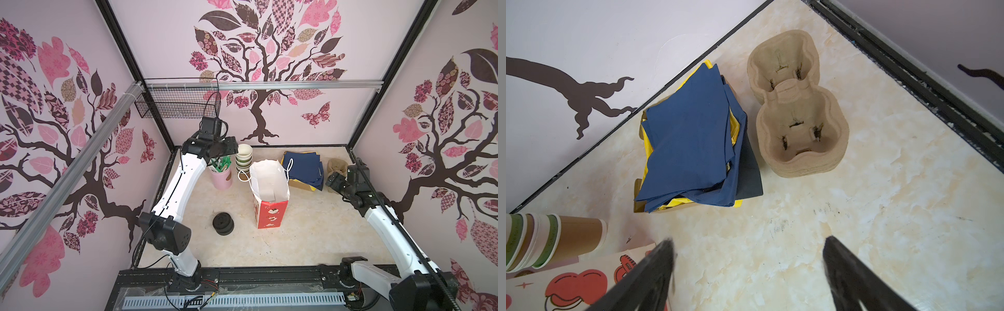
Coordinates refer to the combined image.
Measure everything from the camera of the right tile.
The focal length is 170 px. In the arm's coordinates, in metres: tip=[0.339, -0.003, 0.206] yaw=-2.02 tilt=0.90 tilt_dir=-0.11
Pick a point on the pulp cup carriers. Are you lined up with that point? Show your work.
Pulp cup carriers: pixel (797, 108)
Spot straight below the gripper: (796, 228)
Gap right in the picture ≈ 0.026 m
Gap up in the picture ≈ 0.150 m
Picture right, in the arm's axes = (cos(yaw), sin(yaw)) = (cos(-2.02), sin(-2.02)) = (-0.434, -0.901)
Picture up, in the arm's axes = (-sin(yaw), cos(yaw)) = (0.901, -0.434)
Move = gap right · picture right + gap up · picture up = 0.026 · (-0.434, -0.901) + 0.150 · (0.901, -0.434) = (0.124, -0.089) m
New position = tip + move = (0.339, -0.003) + (0.124, -0.089) = (0.463, -0.092) m
Length of the move = √(0.124² + (-0.089)²) = 0.153 m
Lined up (within 0.02 m)? 0.153 ≥ 0.02, so no
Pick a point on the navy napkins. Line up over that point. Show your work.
Navy napkins: pixel (689, 140)
Spot straight below the gripper: (796, 228)
Gap right in the picture ≈ -0.173 m
Gap up in the picture ≈ 0.143 m
Picture right, in the arm's axes = (cos(yaw), sin(yaw)) = (cos(-2.02), sin(-2.02)) = (-0.434, -0.901)
Picture up, in the arm's axes = (-sin(yaw), cos(yaw)) = (0.901, -0.434)
Move = gap right · picture right + gap up · picture up = -0.173 · (-0.434, -0.901) + 0.143 · (0.901, -0.434) = (0.204, 0.094) m
New position = tip + move = (0.339, -0.003) + (0.204, 0.094) = (0.543, 0.091) m
Length of the move = √(0.204² + 0.094²) = 0.225 m
Lined up before the move (within 0.02 m)? 0.225 ≥ 0.02, so no
